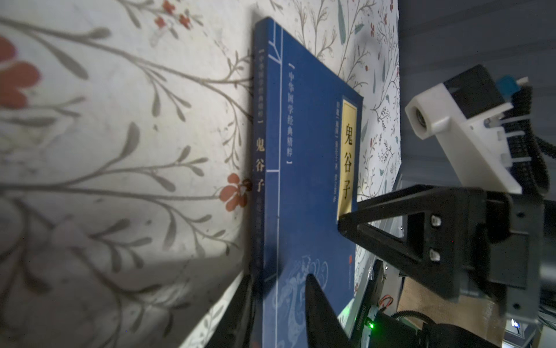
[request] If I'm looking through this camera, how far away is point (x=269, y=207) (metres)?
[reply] 0.09
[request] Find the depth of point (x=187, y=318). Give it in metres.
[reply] 0.08
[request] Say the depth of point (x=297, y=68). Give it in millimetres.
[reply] 106
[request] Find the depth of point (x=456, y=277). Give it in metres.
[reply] 0.11
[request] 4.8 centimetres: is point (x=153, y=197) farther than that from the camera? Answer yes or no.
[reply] Yes.
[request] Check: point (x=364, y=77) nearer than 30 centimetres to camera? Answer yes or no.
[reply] Yes.
